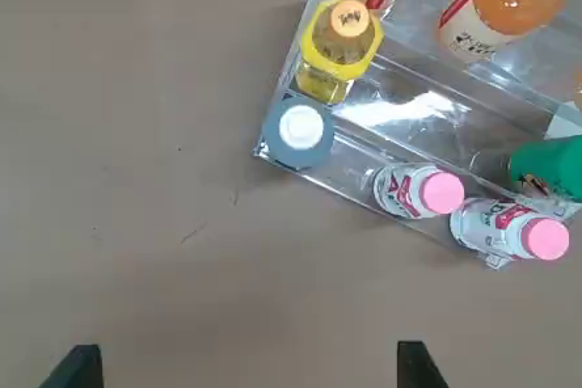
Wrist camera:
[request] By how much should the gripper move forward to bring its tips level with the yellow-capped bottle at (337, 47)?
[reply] 24.7 centimeters
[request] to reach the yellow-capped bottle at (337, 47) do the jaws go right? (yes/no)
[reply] yes
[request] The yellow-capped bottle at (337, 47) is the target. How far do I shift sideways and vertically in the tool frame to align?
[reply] 5.0 centimeters to the right, 11.9 centimeters up
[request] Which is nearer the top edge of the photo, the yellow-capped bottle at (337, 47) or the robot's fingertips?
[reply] the yellow-capped bottle at (337, 47)
